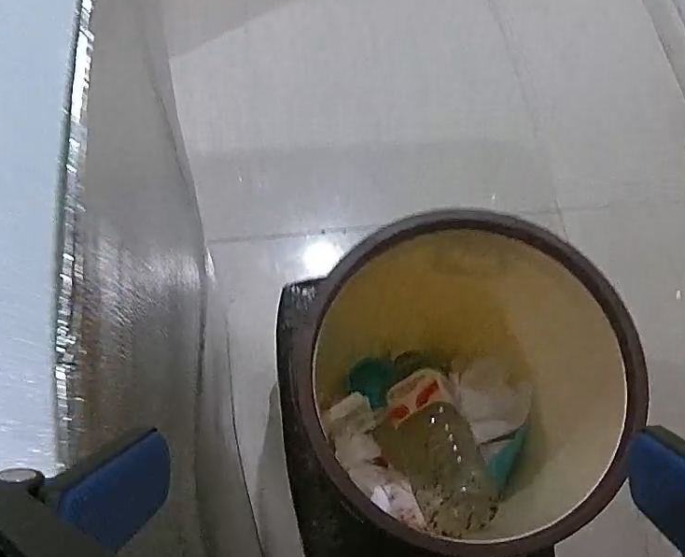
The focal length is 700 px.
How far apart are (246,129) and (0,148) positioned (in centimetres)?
94.1

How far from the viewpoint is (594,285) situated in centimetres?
49.9

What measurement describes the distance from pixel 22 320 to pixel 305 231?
0.885m

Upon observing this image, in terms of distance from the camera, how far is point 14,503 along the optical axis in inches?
3.43

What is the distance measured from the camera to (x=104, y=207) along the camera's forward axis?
253 mm

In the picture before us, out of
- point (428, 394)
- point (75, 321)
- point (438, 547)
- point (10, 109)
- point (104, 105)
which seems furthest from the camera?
point (428, 394)

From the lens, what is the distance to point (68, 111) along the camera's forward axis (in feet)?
0.758

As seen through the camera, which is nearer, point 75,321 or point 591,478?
point 75,321

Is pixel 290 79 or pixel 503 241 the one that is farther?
pixel 290 79

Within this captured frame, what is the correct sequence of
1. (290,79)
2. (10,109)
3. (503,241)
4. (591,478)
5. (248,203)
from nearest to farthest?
(10,109)
(591,478)
(503,241)
(248,203)
(290,79)

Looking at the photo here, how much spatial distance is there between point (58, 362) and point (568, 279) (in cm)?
41.3

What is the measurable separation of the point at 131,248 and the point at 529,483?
419 millimetres

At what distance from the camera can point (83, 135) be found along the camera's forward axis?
0.757 feet

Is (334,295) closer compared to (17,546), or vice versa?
(17,546)

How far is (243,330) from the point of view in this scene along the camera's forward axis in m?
1.009

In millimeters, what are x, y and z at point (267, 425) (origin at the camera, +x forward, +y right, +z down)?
(955, -106, 205)

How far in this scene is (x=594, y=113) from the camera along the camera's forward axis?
4.030 feet

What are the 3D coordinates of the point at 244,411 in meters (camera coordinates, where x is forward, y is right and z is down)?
(0.961, -0.138, 0.186)

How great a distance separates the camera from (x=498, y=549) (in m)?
0.419

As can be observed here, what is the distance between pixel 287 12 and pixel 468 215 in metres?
0.888

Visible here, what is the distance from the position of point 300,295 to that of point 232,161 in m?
0.427

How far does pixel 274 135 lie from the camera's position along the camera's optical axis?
114.0cm

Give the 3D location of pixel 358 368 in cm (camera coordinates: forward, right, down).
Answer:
(68.3, 1.6, 8.9)
